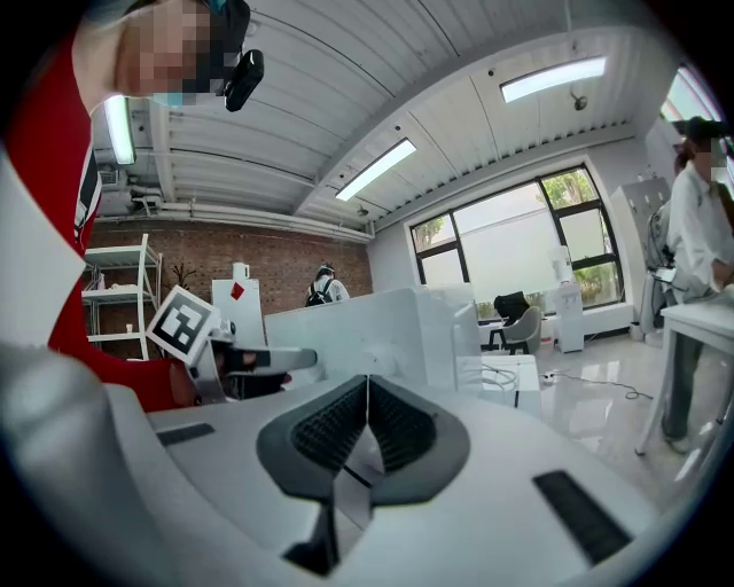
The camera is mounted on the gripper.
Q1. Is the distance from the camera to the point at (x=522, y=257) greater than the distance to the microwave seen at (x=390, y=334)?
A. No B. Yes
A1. B

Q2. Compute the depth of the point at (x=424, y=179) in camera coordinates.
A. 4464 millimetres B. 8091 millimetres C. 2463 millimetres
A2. C

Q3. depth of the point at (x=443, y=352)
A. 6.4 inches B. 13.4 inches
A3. A

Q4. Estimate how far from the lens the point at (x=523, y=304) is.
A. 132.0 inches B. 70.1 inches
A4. B

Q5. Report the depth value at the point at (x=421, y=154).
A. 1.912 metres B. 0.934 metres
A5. A

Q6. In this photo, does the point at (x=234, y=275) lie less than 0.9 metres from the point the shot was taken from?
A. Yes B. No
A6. B

